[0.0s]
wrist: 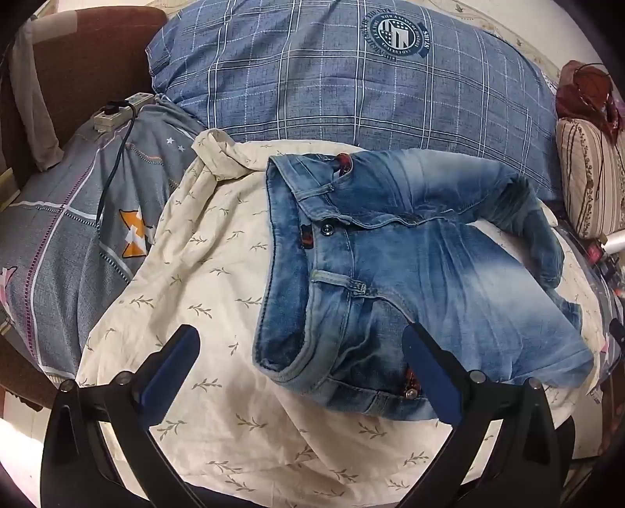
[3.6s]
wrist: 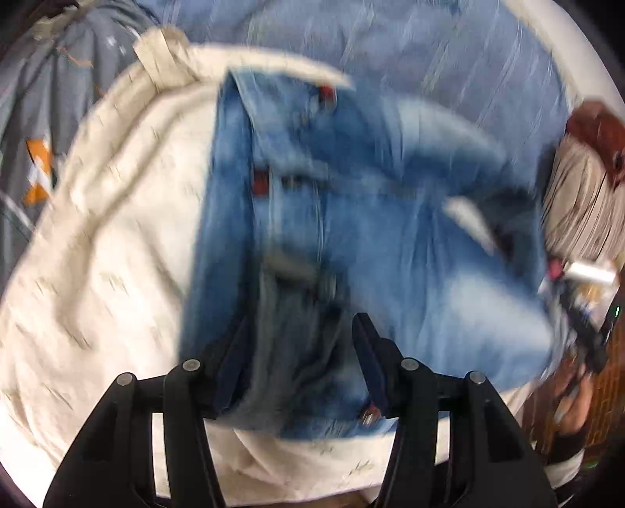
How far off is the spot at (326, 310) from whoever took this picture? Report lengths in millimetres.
approx. 158 mm
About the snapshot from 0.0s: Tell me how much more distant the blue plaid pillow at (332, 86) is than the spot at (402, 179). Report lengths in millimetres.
approx. 52 mm
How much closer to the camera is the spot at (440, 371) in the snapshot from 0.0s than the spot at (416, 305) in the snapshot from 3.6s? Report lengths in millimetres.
111 mm
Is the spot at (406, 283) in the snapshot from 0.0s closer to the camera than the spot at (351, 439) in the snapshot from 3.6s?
no
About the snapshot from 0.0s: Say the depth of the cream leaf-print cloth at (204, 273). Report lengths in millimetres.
approx. 251 mm
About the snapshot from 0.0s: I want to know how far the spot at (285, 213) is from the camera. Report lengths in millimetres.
approx. 300 mm
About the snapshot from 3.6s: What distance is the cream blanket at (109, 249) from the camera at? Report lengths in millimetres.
approx. 140 mm
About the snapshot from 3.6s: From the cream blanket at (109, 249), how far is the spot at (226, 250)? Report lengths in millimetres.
approx. 99 mm
